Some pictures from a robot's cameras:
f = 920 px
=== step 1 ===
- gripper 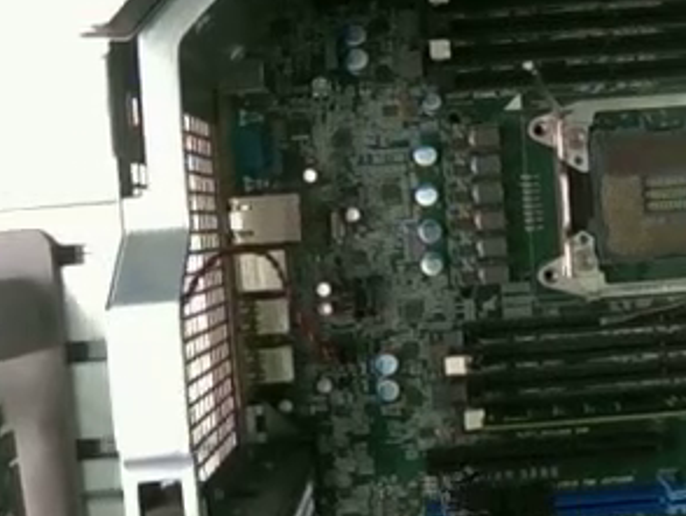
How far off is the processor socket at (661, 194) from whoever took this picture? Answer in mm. 340 mm.
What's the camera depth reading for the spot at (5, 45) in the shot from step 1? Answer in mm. 382 mm.
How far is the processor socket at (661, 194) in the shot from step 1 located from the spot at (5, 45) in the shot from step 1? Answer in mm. 266 mm.
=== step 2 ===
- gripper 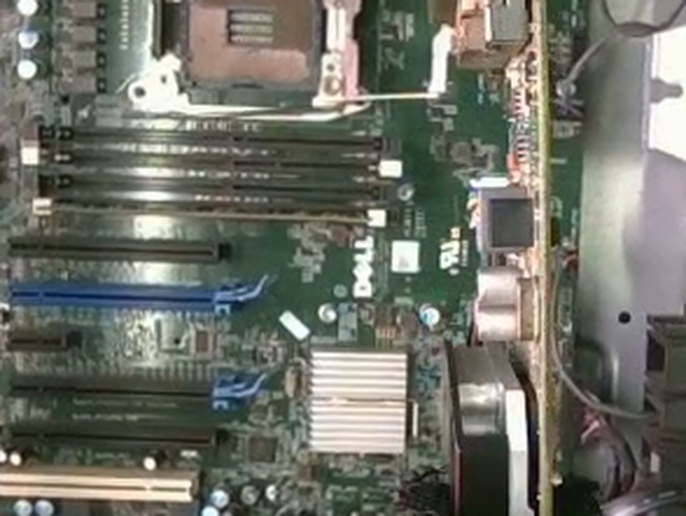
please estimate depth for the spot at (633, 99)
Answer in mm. 392 mm.
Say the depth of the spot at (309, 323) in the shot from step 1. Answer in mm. 354 mm.
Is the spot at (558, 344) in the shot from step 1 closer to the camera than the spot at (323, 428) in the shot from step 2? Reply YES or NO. YES.
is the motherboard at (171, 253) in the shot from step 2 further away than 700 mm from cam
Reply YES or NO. NO.
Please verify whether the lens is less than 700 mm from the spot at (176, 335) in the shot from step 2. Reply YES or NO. YES.
